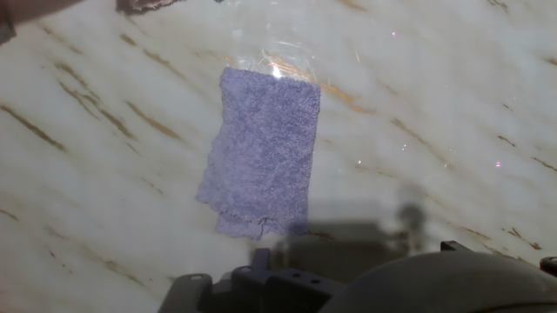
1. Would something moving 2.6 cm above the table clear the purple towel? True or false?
False
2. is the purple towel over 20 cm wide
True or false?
False
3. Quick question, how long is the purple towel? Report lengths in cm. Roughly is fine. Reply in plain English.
About 17 cm.
